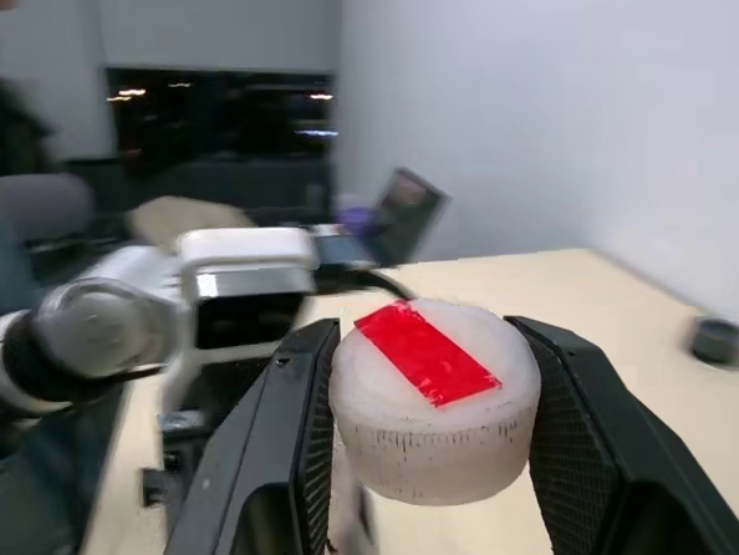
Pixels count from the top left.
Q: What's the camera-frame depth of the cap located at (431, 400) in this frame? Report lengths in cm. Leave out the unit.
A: 7.8
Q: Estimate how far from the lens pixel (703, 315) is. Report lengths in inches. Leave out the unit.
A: 26.3
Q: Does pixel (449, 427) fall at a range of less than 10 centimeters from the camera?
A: yes
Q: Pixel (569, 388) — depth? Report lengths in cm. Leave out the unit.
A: 7.4
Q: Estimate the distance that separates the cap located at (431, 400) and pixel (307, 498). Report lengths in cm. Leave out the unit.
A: 2.5
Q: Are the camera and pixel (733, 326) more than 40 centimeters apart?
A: yes
